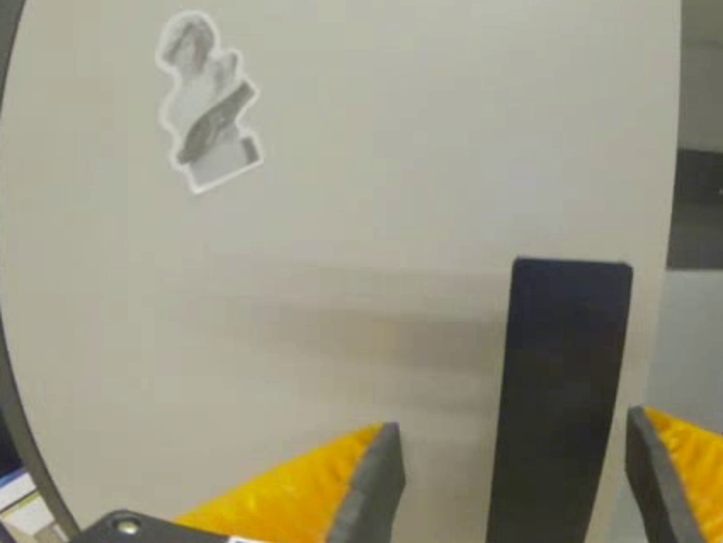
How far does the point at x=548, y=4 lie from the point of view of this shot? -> 14.0 cm
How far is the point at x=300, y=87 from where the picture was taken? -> 16.0 cm
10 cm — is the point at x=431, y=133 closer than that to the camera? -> No
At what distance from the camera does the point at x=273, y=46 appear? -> 15.9 cm
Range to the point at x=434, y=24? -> 14.8 cm
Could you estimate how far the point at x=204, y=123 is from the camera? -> 16.8 cm
